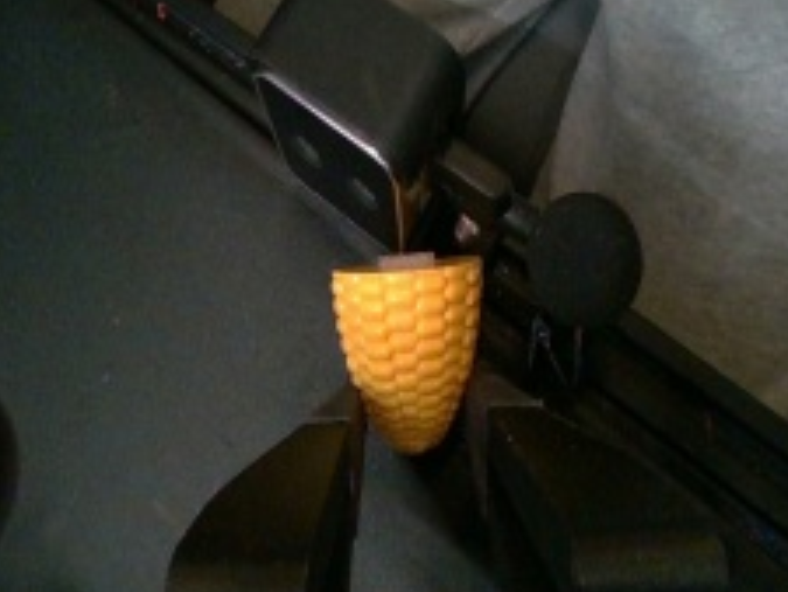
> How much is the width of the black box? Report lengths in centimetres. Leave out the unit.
4.6
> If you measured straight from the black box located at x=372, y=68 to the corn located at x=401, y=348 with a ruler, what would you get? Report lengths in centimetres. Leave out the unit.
4.7
